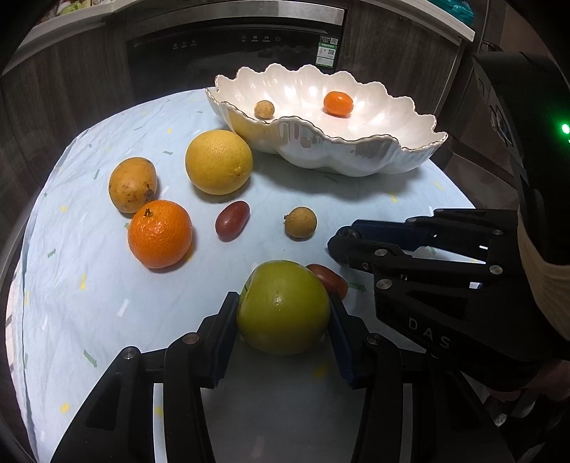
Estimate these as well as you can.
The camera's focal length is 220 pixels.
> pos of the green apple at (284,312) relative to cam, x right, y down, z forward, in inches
[0.0, 1.1, 3.4]
